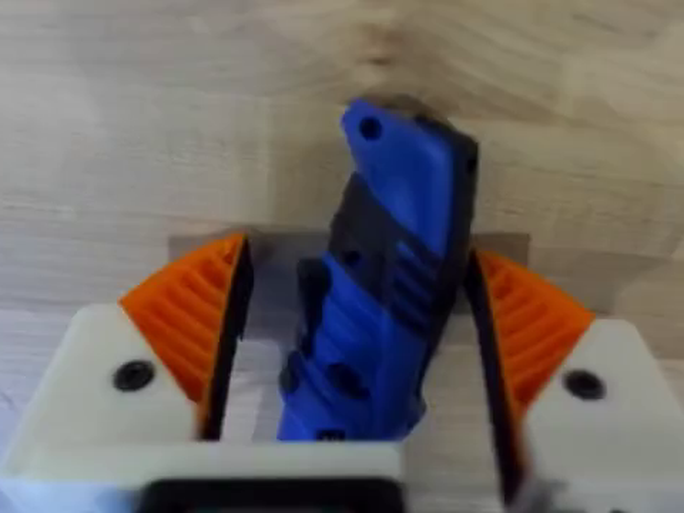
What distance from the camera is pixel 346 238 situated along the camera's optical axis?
18.9 centimetres

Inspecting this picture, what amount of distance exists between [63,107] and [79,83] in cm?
1.1

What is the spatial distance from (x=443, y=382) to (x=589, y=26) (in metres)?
0.147

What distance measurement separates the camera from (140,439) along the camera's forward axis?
128mm

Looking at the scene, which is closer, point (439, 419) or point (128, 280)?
point (128, 280)

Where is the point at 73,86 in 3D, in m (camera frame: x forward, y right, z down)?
(0.182, -0.094, -0.060)

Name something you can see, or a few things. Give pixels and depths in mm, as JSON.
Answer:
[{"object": "screwdriver", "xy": [388, 285], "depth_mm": 178}]

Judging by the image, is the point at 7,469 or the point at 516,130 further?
the point at 516,130

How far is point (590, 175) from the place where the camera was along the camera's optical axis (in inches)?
7.61

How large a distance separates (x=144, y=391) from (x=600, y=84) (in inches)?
7.05

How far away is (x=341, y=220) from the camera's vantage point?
0.196 meters

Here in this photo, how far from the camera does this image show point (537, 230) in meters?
0.200

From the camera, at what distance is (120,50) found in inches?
7.02

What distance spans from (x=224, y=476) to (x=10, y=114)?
0.501 feet

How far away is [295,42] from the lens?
178 mm

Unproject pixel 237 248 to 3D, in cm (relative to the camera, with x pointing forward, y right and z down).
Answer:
(19.1, -3.8, -0.3)

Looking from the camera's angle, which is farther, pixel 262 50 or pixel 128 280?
pixel 128 280

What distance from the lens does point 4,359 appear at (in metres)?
0.219
